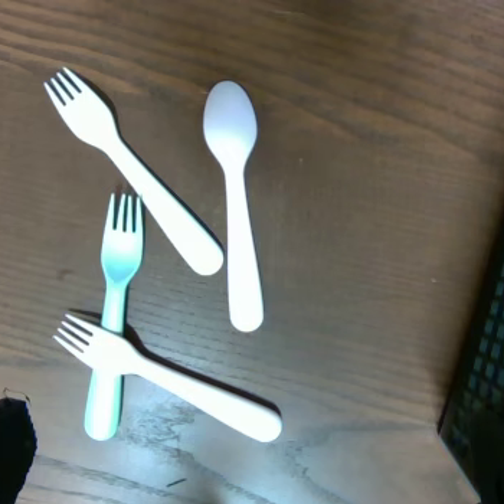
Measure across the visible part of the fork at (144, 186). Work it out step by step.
Actual span ≈ 16.1 cm
Endpoints: (55, 75), (214, 273)
Span in pixels = √((214 - 55)² + (273 - 75)²) = 254 px
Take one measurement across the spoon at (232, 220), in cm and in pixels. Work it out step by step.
Actual span ≈ 15.9 cm
Endpoints: (228, 81), (236, 327)
Span in pixels = √((236 - 228)² + (327 - 81)²) = 246 px
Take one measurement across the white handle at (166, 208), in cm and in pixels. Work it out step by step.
Actual span ≈ 10.3 cm
Endpoints: (115, 144), (216, 270)
Span in pixels = √((216 - 115)² + (270 - 144)²) = 161 px
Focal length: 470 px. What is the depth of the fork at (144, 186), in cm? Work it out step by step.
Distance from the camera = focal length × actual span / span in pixels = 470 × 16.1 / 254 = 29.8 cm
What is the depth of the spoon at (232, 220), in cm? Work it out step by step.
Distance from the camera = focal length × actual span / span in pixels = 470 × 15.9 / 246 = 30.4 cm
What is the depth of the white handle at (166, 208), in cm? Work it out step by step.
Distance from the camera = focal length × actual span / span in pixels = 470 × 10.3 / 161 = 30.1 cm
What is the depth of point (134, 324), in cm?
30.8
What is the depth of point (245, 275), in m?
0.31
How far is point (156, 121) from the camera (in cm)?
30.0
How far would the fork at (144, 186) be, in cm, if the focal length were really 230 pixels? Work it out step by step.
Distance from the camera = focal length × actual span / span in pixels = 230 × 16.1 / 254 = 14.6 cm
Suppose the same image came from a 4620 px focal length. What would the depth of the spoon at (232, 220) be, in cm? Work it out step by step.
Distance from the camera = focal length × actual span / span in pixels = 4620 × 15.9 / 246 = 298.6 cm
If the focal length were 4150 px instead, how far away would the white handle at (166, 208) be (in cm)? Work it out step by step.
Distance from the camera = focal length × actual span / span in pixels = 4150 × 10.3 / 161 = 265.5 cm
